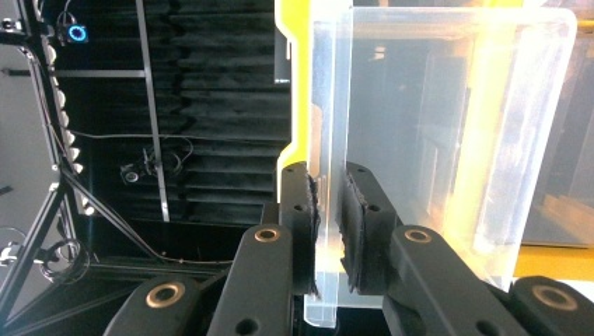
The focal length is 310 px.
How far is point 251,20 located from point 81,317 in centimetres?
171.7

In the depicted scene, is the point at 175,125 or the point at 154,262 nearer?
the point at 154,262

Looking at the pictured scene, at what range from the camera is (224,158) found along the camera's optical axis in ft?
6.83

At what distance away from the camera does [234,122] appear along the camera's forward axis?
2003mm

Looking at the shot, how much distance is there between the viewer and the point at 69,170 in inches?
49.83

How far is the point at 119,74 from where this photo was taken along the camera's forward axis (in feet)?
6.30

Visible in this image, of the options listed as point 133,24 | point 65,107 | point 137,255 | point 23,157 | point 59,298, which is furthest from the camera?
point 23,157

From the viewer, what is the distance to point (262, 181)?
6.873ft

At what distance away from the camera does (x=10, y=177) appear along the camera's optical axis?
2.39 meters

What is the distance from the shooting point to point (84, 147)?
2.09m

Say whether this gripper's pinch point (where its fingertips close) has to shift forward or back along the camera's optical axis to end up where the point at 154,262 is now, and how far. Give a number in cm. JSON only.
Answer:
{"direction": "forward", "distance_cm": 124.5}

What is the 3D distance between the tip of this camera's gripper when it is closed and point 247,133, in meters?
1.94

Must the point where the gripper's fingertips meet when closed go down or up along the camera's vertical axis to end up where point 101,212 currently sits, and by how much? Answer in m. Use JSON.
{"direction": "down", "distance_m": 0.183}

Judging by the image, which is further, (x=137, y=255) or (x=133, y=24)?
(x=133, y=24)

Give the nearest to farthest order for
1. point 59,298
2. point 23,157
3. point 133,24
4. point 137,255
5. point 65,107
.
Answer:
point 59,298, point 137,255, point 133,24, point 65,107, point 23,157

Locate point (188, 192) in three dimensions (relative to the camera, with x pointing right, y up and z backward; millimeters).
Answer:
(-767, -172, -2148)

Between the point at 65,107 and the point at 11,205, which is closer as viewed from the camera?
the point at 65,107

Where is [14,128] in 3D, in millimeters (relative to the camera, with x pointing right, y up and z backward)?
(-2136, 303, -2285)

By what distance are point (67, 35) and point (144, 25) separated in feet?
2.12

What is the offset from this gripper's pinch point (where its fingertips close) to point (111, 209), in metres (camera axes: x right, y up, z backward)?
(-0.823, -0.173, -1.211)

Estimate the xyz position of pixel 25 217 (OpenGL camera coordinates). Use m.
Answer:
(-2.206, -0.404, -2.456)

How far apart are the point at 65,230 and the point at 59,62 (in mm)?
1270

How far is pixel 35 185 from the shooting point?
2379 millimetres

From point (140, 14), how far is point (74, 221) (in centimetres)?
127.3

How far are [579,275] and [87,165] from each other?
2.54 m

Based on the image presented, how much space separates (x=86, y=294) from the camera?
1.24m

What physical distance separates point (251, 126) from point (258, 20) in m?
0.65
